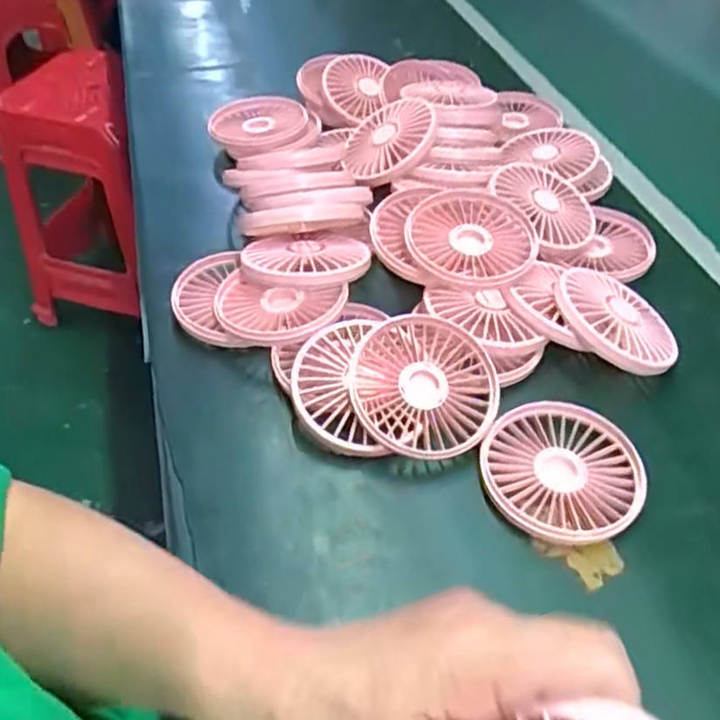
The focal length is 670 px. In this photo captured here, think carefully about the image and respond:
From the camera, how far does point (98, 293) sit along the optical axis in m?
1.272

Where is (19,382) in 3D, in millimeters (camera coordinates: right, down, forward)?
(-730, 48, 1442)

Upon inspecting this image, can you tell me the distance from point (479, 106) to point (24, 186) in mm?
998

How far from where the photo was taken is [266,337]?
0.430 meters

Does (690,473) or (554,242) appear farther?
(554,242)

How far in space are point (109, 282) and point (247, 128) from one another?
740mm

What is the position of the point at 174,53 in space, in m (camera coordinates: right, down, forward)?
(-0.197, -0.325, 0.714)

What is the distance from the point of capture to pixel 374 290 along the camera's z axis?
19.94 inches

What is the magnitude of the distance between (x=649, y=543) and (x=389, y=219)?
27.0 cm

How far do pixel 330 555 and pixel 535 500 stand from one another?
0.116m

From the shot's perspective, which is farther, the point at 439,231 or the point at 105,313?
the point at 105,313

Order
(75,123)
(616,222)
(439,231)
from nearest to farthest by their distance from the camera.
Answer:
(439,231), (616,222), (75,123)

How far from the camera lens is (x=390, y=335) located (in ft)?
1.362

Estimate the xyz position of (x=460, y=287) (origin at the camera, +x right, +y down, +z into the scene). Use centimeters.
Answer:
(6.6, -4.8, 44.6)

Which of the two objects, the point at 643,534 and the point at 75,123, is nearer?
the point at 643,534

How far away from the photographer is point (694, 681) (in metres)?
0.312

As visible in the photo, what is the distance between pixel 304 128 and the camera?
0.605m

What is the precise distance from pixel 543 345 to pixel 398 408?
10.9cm

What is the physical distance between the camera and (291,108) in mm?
623

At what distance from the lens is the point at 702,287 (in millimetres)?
492

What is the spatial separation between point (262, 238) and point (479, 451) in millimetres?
221

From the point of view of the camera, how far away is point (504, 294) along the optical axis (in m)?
0.444

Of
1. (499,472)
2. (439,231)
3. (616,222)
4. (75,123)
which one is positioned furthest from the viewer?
(75,123)
